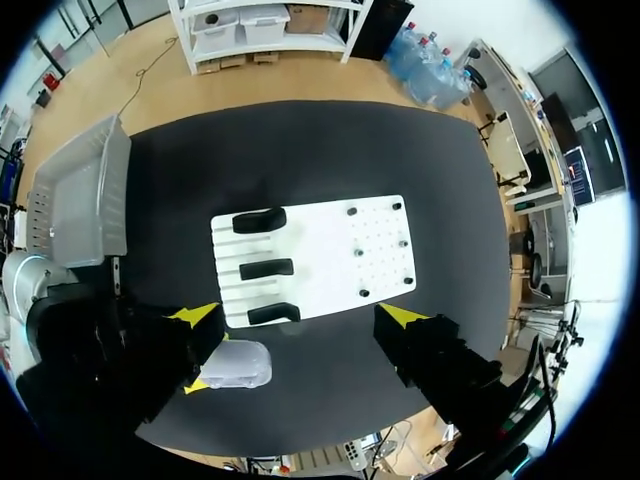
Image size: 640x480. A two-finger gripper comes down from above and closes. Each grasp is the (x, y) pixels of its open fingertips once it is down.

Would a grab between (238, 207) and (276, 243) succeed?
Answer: Yes

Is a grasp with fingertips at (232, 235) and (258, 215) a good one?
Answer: No

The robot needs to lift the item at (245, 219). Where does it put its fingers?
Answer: [[257, 205], [262, 242]]

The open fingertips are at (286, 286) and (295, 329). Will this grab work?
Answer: Yes

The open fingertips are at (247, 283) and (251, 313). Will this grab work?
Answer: No

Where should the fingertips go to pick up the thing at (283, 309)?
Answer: [[269, 296], [276, 325]]

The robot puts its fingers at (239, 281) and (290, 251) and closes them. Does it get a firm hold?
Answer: Yes

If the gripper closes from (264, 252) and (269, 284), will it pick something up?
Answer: Yes

